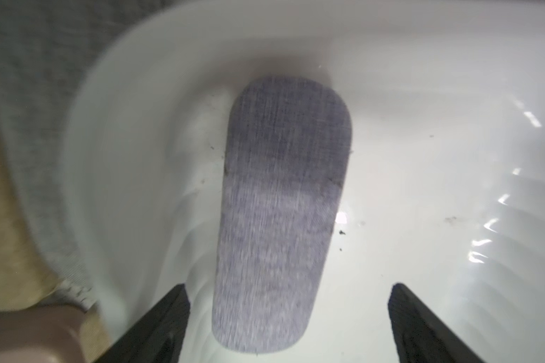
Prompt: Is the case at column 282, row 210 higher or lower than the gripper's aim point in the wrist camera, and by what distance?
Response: up 2 centimetres

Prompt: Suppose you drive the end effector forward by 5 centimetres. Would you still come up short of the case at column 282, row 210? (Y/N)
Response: N

